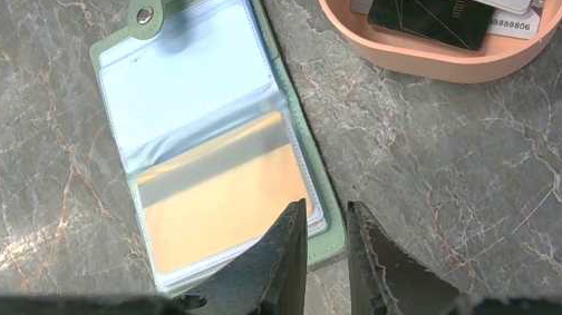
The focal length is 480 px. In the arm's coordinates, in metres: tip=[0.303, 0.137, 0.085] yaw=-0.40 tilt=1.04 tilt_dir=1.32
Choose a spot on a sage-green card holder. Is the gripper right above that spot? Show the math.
Sage-green card holder: at (220, 155)
Spot straight below the gripper: (367, 213)
Offset right in the image ≈ -0.072 m
Offset up in the image ≈ 0.029 m
Image right, in the arm's axes = (cos(yaw), sin(yaw)) = (cos(-0.40), sin(-0.40)) = (0.921, -0.389)
Image up, in the arm's axes = (-sin(yaw), cos(yaw)) = (0.389, 0.921)
Move = offset right × image right + offset up × image up = -0.072 × (0.921, -0.389) + 0.029 × (0.389, 0.921) = (-0.055, 0.055) m
Target = tip + move = (0.303, 0.137) + (-0.055, 0.055) = (0.248, 0.192) m
Distance to move = √((-0.055)² + 0.055²) = 0.078 m
Lined up (within 0.02 m)? 0.078 ≥ 0.02, so no
